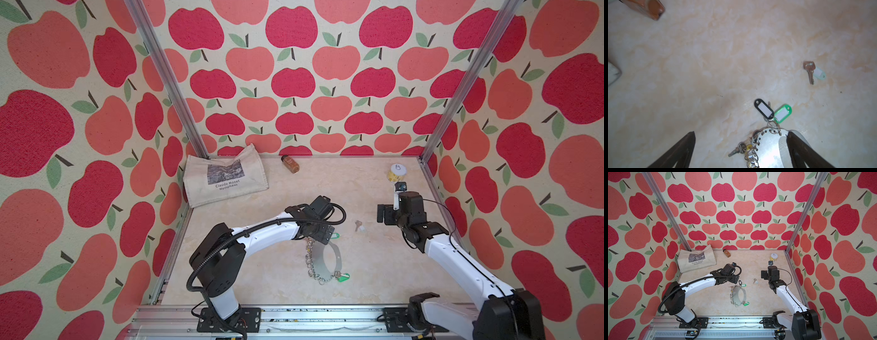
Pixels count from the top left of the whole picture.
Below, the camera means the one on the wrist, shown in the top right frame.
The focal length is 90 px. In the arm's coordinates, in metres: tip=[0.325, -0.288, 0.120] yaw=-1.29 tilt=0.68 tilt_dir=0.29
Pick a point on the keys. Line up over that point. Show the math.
Keys: at (814, 71)
Going straight down, the gripper lands at: (739, 119)
Gap right in the picture ≈ 0.179 m
Gap up in the picture ≈ 0.099 m
Picture right, in the arm's axes = (cos(yaw), sin(yaw)) = (cos(-1.29), sin(-1.29)) = (0.277, -0.961)
Picture up, in the arm's axes = (-sin(yaw), cos(yaw)) = (0.961, 0.277)
Move = gap right · picture right + gap up · picture up = 0.179 · (0.277, -0.961) + 0.099 · (0.961, 0.277) = (0.145, -0.145) m
New position = tip + move = (0.325, -0.288) + (0.145, -0.145) = (0.470, -0.433) m
Distance to move = √(0.145² + (-0.145)²) = 0.205 m
Lined up to begin with (within 0.02 m)? 0.205 ≥ 0.02, so no
